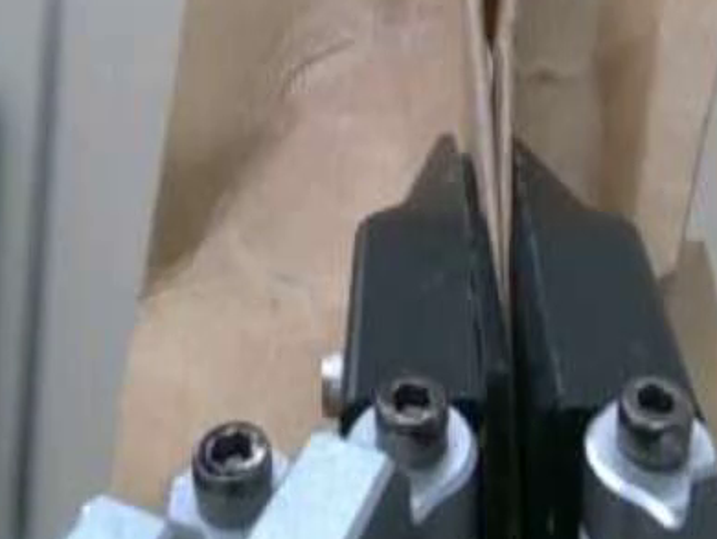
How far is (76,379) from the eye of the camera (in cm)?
87.3

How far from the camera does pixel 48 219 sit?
881 millimetres

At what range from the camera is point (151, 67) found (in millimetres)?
797

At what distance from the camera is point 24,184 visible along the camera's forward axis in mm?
893

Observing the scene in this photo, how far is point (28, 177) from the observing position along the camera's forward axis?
0.890m

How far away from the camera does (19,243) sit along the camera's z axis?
2.956 feet
